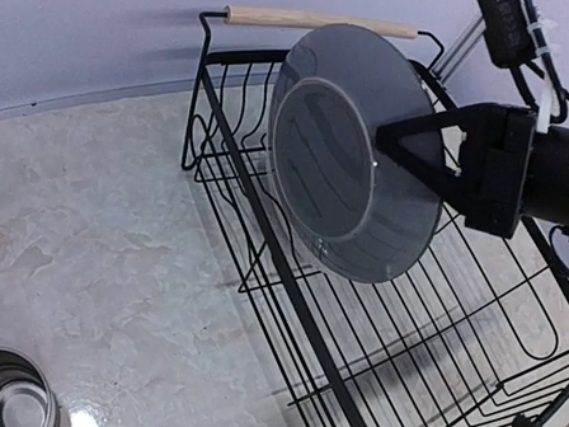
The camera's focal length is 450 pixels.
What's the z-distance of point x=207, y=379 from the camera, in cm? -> about 39.3 cm
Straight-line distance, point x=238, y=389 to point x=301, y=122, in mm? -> about 247 mm
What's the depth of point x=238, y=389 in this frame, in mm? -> about 397 mm
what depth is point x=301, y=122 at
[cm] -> about 35.5 cm
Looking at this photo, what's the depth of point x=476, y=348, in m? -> about 0.520 m
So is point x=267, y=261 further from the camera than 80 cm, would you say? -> no
